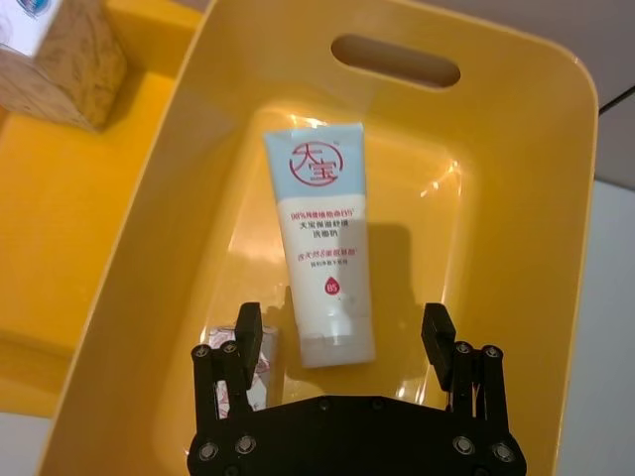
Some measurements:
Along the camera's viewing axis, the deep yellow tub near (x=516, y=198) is twenty-four centimetres out.
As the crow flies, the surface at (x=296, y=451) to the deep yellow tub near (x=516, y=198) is twenty-one centimetres.
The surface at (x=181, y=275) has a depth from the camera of twenty-five centimetres.
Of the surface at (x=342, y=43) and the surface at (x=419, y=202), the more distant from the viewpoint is the surface at (x=419, y=202).
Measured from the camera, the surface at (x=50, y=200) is twenty-eight centimetres away.
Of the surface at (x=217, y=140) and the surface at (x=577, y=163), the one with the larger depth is the surface at (x=217, y=140).
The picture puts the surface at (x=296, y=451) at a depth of eleven centimetres.
